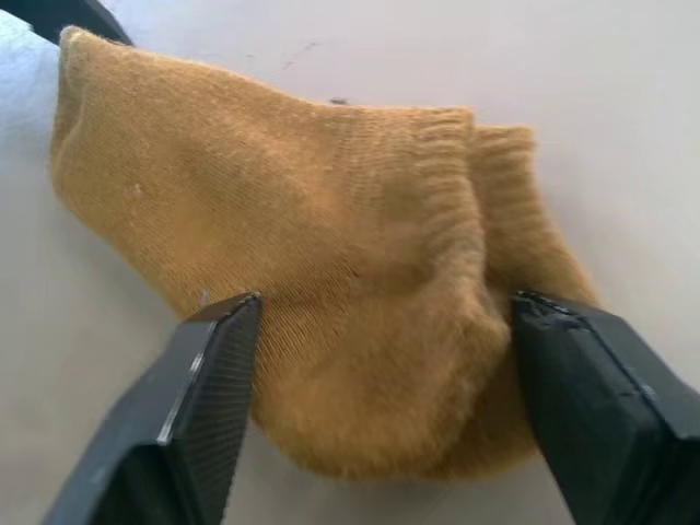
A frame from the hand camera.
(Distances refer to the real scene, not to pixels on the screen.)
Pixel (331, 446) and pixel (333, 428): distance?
0.4 cm
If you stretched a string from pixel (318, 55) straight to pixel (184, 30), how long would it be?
7.6 cm
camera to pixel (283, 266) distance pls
10.4 cm
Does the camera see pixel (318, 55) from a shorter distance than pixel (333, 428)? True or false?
False
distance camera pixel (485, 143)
9.4 cm
